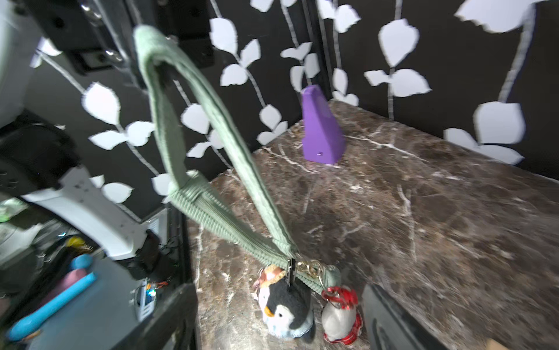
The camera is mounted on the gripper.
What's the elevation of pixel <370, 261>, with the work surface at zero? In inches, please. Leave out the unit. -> 0.0
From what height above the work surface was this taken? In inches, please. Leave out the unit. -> 15.9
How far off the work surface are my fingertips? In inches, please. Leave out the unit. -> 12.1
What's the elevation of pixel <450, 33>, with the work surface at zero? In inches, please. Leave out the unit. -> 8.3
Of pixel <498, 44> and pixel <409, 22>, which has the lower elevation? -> pixel <498, 44>
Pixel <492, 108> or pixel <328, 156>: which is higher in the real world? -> pixel <492, 108>
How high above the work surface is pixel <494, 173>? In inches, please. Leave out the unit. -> 0.0
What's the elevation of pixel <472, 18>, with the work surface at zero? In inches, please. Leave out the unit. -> 9.2
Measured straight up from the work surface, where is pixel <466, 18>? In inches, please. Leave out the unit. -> 9.2
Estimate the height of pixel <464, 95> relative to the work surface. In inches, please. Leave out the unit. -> 4.2
